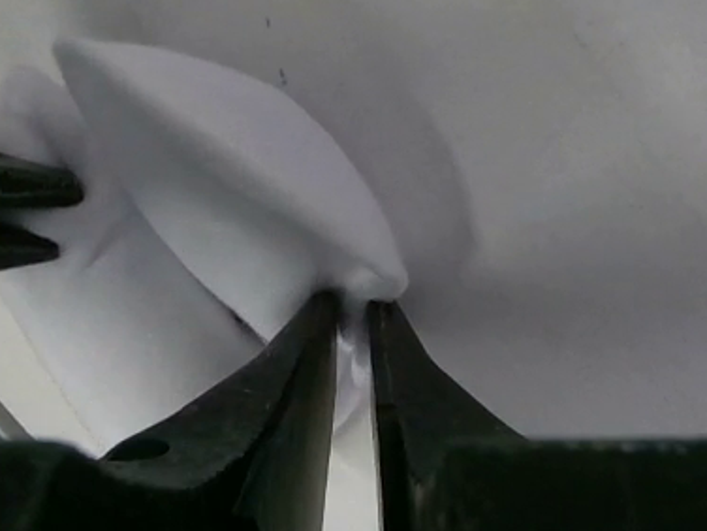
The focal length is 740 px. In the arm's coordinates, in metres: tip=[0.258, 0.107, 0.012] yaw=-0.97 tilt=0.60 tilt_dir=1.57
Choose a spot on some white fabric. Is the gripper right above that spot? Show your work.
White fabric: at (222, 208)
Where the gripper would land: (351, 310)
Offset right in the picture ≈ -0.020 m
Offset up in the picture ≈ 0.024 m
Picture right, in the arm's axes = (cos(yaw), sin(yaw)) = (cos(-0.97), sin(-0.97)) = (0.565, -0.825)
Picture up, in the arm's axes = (-sin(yaw), cos(yaw)) = (0.825, 0.565)
Move = offset right · picture right + offset up · picture up = -0.020 · (0.565, -0.825) + 0.024 · (0.825, 0.565) = (0.008, 0.030) m
New position = tip + move = (0.258, 0.107) + (0.008, 0.030) = (0.266, 0.137) m
Distance to move = √(0.008² + 0.030²) = 0.031 m
Lined up (within 0.02 m)? 0.031 ≥ 0.02, so no
